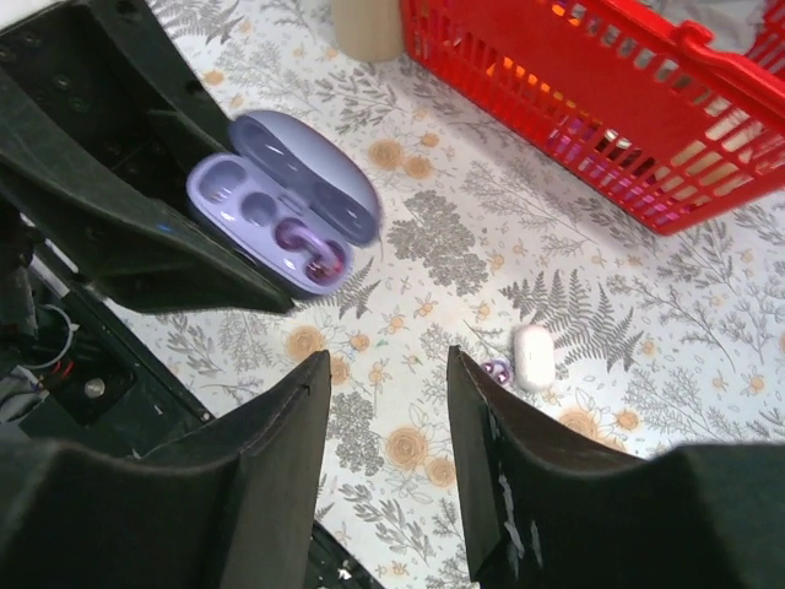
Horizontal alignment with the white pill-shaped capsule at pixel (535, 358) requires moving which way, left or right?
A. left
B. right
B
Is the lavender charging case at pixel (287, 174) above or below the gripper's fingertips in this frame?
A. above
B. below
A
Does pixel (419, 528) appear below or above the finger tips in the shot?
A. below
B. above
A
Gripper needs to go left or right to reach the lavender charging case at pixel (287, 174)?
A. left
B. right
A
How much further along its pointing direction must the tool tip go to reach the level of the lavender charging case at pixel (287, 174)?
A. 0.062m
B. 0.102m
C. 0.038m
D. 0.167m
A
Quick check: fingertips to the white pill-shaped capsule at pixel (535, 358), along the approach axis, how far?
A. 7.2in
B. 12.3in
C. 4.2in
A
